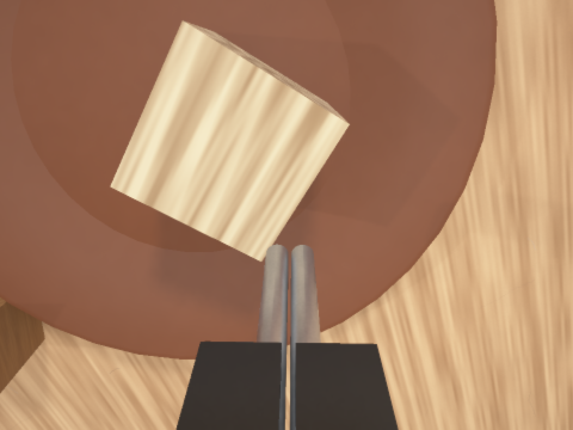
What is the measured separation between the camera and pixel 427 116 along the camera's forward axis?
16.9cm

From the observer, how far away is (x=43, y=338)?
229mm

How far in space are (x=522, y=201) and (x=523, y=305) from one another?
0.229 ft

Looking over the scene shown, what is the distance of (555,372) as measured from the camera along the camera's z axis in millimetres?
251

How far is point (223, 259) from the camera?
0.21 m

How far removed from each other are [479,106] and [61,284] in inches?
8.58

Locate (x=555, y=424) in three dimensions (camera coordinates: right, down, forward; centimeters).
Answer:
(19.3, 15.0, 27.0)

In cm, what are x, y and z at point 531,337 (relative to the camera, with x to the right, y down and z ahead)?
(15.5, 7.7, 23.9)

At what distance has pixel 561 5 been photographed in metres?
0.17

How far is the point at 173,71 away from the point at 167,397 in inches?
8.61

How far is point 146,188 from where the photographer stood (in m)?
0.13

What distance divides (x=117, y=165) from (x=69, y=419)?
0.622 ft

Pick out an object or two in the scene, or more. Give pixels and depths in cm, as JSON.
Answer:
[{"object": "cube", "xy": [227, 142], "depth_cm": 12.5}, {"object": "plate", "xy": [74, 104], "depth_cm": 17.6}]

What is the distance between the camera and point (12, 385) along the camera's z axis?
24.6 centimetres

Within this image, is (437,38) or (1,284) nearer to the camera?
(437,38)

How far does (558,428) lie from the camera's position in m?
0.27
